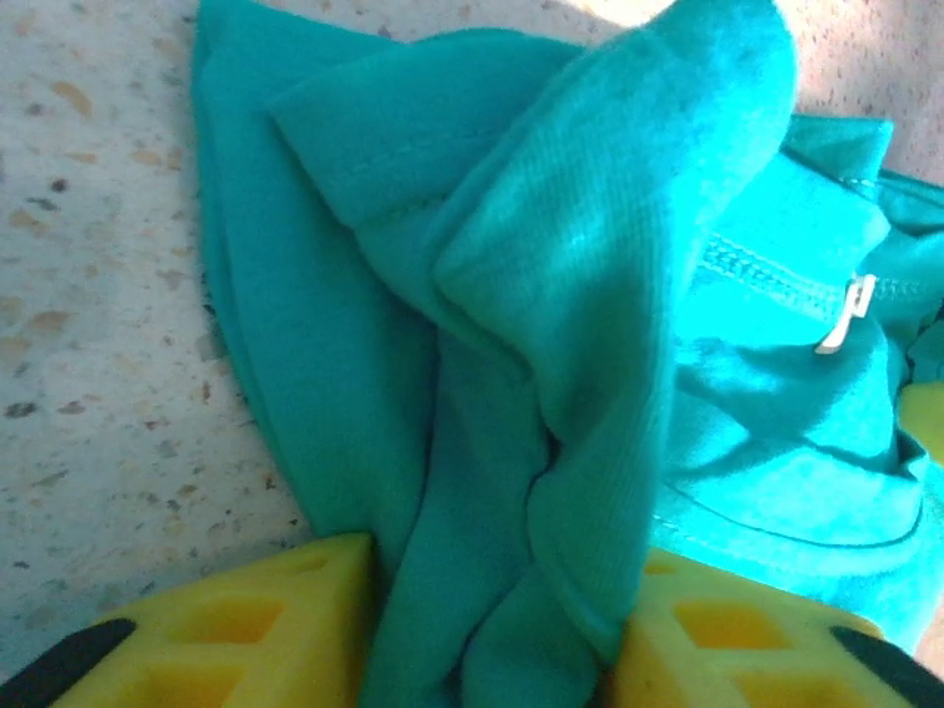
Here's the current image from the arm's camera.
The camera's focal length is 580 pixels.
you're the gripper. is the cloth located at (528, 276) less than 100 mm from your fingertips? yes
